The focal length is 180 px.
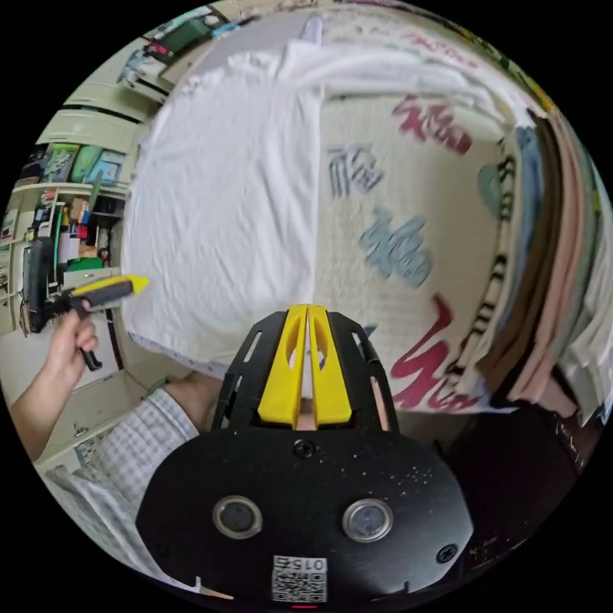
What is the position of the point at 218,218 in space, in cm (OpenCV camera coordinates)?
(-12.9, -13.2, 21.7)

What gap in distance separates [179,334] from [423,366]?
1.332 ft

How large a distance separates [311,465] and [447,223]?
0.822 ft

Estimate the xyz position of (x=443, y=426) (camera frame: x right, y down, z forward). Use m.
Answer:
(0.751, 0.641, 0.714)

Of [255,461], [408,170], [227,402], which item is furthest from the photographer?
[408,170]

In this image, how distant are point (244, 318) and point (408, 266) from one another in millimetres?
219

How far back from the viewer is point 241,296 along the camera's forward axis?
0.236 metres

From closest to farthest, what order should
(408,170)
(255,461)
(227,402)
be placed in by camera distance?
(255,461), (227,402), (408,170)

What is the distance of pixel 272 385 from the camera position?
69 mm

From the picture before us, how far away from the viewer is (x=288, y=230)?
8.03 inches

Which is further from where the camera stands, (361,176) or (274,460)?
(361,176)

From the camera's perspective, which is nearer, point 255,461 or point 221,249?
point 255,461

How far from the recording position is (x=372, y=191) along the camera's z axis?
0.173 meters

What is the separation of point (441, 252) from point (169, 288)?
16.43 inches

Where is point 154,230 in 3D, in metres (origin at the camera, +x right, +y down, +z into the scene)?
(-0.287, -0.151, 0.242)

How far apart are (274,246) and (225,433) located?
0.669 ft

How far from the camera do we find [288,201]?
195 mm

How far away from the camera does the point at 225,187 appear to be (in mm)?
204

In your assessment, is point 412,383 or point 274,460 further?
point 412,383

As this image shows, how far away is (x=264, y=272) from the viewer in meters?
0.222

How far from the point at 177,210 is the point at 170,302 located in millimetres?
163

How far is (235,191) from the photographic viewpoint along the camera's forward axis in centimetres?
20.3

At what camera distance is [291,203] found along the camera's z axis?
0.640 ft
